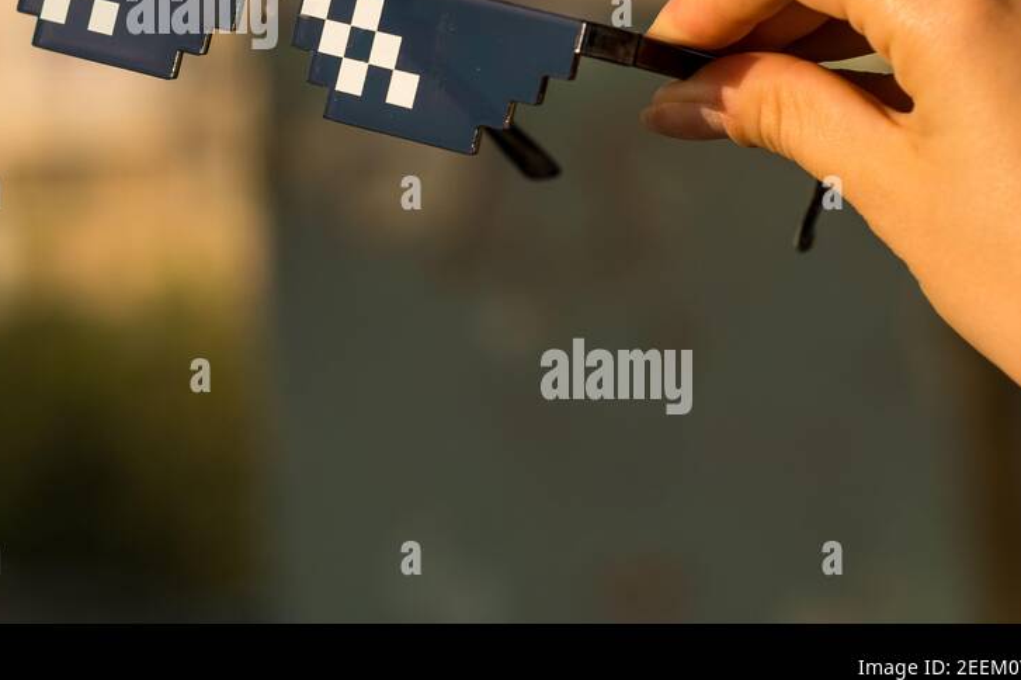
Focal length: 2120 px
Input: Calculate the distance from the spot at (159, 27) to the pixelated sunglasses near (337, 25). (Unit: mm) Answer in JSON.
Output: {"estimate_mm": 40}
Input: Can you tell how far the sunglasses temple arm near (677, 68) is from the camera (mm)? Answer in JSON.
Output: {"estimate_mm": 454}
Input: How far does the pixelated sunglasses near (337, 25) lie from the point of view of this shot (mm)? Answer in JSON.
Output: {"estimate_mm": 453}
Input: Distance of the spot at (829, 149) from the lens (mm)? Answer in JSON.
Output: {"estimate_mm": 435}
